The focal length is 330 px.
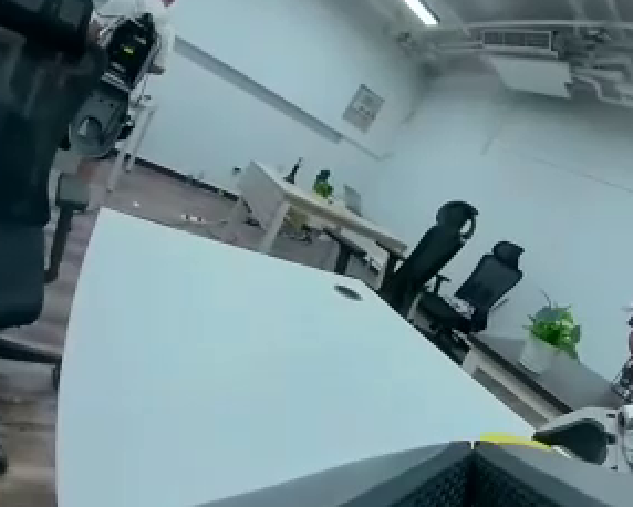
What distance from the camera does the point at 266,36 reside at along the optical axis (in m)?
3.969

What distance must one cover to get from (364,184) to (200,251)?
4.831 meters

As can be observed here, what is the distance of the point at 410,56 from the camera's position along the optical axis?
4.550 m

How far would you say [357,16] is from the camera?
410.3 centimetres

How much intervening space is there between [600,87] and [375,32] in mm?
3188

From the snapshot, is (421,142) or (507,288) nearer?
(507,288)

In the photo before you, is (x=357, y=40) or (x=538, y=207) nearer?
(x=538, y=207)

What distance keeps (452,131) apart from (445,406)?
4338 millimetres

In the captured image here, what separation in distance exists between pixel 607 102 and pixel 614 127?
1.093 feet

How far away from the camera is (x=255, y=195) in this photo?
2433 mm

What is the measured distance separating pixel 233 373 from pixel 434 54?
203.31 inches

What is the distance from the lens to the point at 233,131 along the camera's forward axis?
4389 mm

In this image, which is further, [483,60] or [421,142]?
[421,142]

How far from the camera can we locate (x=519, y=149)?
121.71 inches

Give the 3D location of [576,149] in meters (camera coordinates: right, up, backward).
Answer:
(2.404, 1.107, -2.504)

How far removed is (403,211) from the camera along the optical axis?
438.3cm

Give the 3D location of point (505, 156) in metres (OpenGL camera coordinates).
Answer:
(1.992, 1.142, -3.223)

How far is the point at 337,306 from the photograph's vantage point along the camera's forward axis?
683 mm

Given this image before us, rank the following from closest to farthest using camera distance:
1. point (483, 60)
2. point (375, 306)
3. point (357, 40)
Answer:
point (375, 306)
point (483, 60)
point (357, 40)

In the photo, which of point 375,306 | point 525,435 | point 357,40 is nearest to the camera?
point 525,435

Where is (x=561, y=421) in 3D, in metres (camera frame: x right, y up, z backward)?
(0.287, -0.219, -0.310)

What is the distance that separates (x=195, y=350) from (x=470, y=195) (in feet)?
12.106

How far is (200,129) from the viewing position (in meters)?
4.250
